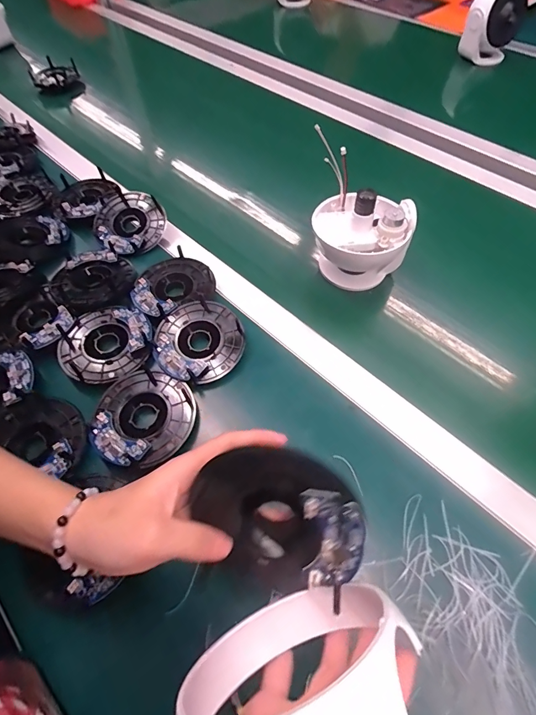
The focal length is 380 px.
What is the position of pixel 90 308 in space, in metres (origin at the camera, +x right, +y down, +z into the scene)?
(-0.216, -0.061, 0.461)

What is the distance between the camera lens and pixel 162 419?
39.9 centimetres

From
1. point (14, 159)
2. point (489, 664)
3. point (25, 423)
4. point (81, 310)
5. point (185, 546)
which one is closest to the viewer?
point (185, 546)

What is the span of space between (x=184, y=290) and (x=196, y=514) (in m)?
0.312

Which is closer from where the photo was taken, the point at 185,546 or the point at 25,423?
the point at 185,546

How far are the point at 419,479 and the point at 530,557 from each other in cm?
10.2

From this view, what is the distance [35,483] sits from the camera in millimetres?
259

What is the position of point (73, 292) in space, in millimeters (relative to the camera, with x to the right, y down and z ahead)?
(-243, -82, 473)

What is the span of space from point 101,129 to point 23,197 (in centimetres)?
37.2

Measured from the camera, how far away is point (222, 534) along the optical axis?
0.782ft

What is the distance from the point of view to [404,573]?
33.7 centimetres

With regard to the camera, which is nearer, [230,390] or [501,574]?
[501,574]

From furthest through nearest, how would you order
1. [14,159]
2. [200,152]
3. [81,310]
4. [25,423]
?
[200,152] > [14,159] > [81,310] > [25,423]

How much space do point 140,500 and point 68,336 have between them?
11.36 inches

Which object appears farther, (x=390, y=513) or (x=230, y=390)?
(x=230, y=390)

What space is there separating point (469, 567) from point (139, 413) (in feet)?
1.108

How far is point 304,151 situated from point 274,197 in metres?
0.280

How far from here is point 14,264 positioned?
497 mm

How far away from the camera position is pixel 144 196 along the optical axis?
549mm

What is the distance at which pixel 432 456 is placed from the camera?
15.40 inches

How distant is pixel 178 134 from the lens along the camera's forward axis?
1.329 metres

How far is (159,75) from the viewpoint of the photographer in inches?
44.01

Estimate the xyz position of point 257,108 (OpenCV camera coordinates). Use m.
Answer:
(-0.036, -0.802, 1.166)
